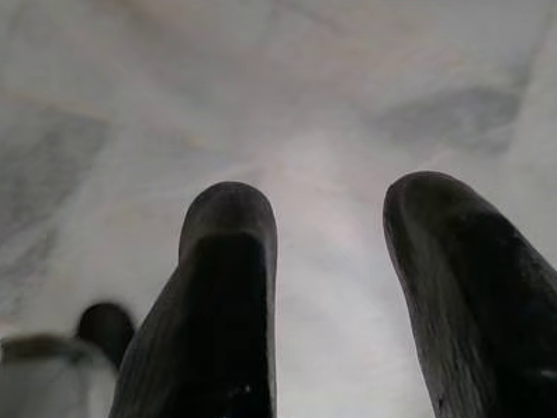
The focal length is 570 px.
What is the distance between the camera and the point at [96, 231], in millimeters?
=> 623 millimeters
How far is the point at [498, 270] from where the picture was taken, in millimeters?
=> 66 millimeters
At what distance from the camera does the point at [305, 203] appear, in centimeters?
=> 64.5 centimeters
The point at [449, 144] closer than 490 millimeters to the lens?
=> no
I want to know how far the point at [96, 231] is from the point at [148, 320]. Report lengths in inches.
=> 22.9 inches
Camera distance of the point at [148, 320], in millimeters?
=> 72 millimeters
